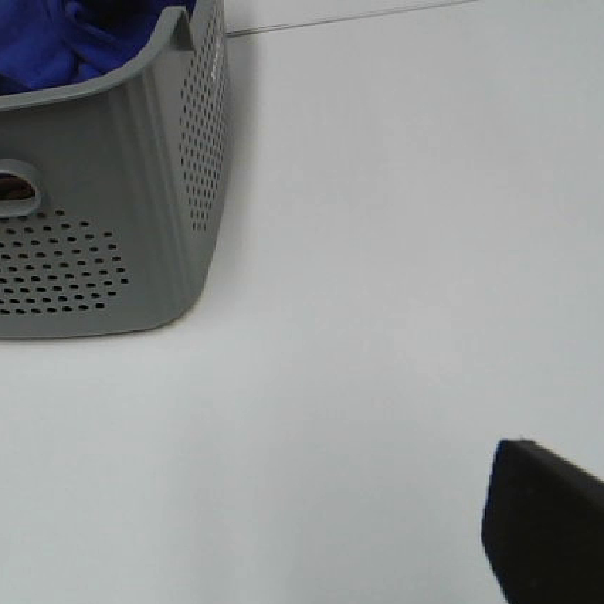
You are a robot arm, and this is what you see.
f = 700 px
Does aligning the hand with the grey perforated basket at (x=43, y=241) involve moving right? Nope
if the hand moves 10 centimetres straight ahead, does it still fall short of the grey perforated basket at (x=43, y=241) Yep
